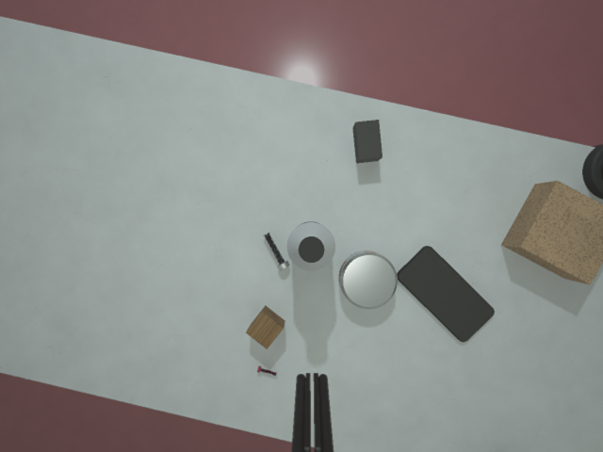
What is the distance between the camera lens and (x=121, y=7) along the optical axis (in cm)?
128.9

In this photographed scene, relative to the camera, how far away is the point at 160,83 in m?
0.553

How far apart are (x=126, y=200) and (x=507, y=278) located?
611 mm

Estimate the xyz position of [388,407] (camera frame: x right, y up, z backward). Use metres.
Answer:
(0.138, -0.287, -0.556)

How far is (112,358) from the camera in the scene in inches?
22.22

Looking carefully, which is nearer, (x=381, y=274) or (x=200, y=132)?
(x=381, y=274)

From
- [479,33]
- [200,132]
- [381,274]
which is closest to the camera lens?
[381,274]

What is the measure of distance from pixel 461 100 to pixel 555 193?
0.905m

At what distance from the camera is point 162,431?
1321mm

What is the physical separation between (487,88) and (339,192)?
3.410 feet

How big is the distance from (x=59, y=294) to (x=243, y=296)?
0.972 ft

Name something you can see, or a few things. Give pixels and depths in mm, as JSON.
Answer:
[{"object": "can", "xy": [367, 280], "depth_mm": 517}, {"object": "phone", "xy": [445, 294], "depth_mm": 542}, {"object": "box", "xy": [560, 232], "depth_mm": 493}, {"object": "bolt", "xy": [276, 251], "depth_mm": 540}, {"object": "block", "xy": [266, 327], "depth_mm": 517}, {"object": "bottle", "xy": [311, 246], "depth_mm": 402}]

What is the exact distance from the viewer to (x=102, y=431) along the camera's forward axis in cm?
132.7

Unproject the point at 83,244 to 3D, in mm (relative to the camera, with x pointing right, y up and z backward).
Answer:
(-349, -29, -561)

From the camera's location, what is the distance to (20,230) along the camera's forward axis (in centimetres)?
56.3

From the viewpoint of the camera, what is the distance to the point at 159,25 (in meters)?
1.287

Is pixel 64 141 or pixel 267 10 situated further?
pixel 267 10

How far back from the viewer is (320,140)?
1.801ft
